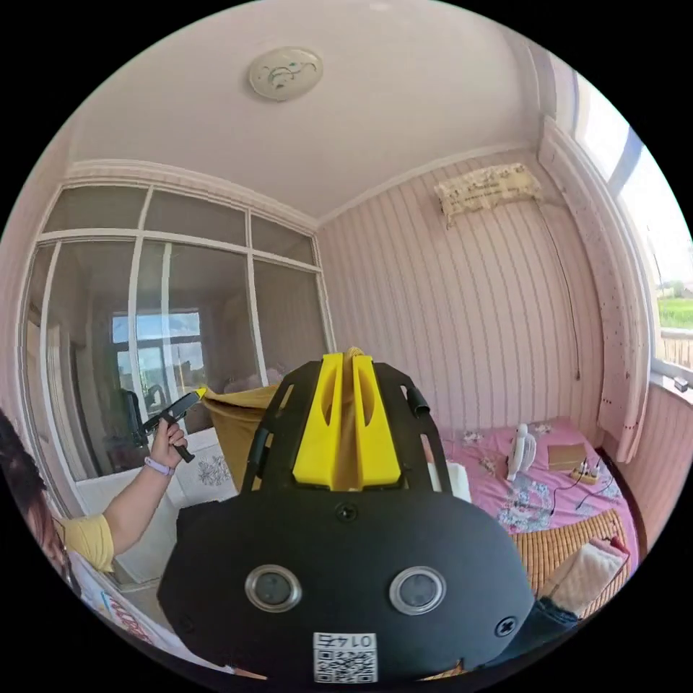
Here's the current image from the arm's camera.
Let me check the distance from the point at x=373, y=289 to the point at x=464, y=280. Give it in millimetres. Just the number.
999

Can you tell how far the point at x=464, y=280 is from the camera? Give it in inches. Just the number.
62.7

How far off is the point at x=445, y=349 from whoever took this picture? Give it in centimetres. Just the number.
180.9

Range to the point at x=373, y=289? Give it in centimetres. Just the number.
223.4

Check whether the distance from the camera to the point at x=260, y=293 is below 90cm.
Nope

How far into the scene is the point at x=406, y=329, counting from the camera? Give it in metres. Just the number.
2.043

